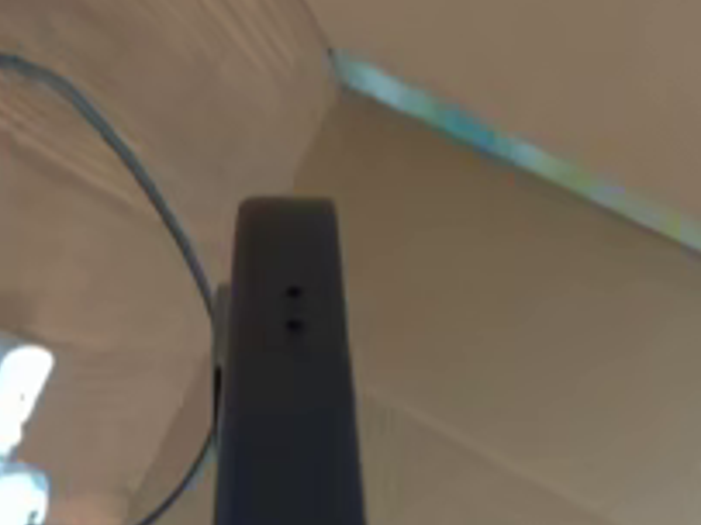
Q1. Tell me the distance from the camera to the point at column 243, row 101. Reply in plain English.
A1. Somewhere near 29.1 in.

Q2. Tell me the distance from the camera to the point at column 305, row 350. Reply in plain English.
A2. Somewhere near 4.1 in.

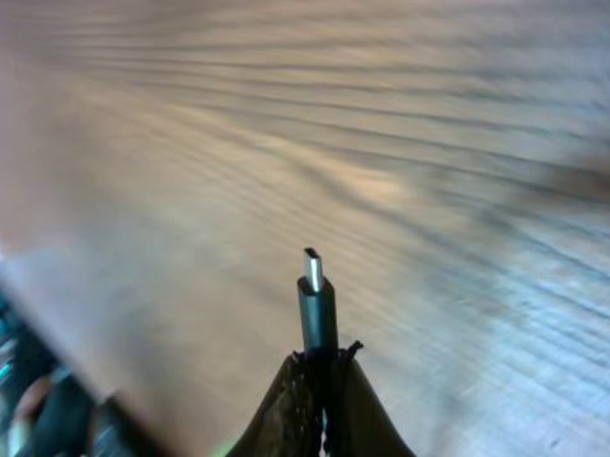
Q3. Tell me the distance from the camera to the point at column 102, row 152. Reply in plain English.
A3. Somewhere near 10.7 in.

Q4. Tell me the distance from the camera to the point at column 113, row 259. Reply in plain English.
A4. Somewhere near 12.9 in.

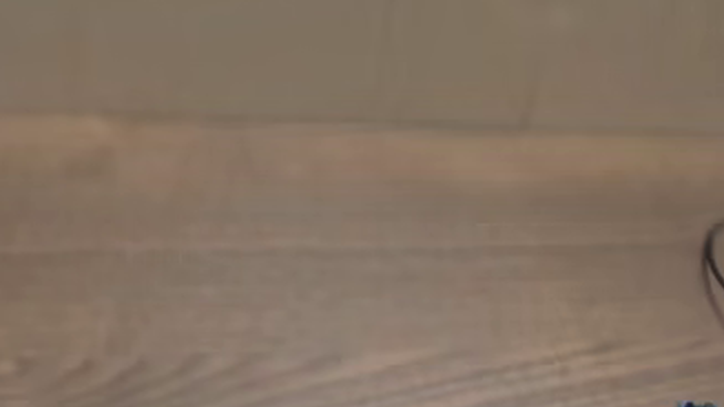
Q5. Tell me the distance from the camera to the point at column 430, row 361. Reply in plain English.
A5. Somewhere near 17.4 in.

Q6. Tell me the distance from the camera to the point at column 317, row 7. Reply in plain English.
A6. Somewhere near 22.3 in.

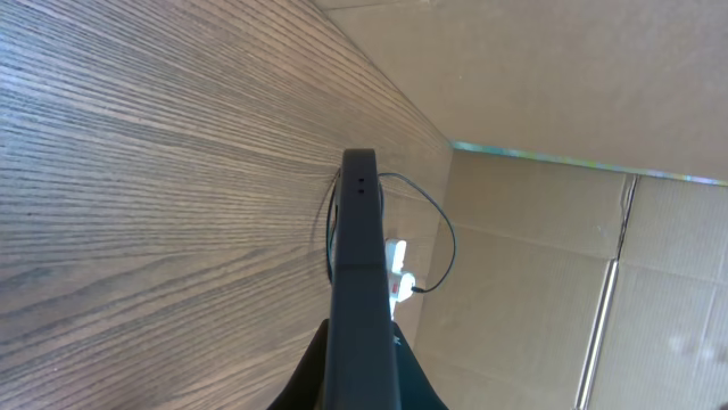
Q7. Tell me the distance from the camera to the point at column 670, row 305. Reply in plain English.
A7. Somewhere near 32.5 in.

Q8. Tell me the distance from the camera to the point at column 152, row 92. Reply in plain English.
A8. Somewhere near 9.6 in.

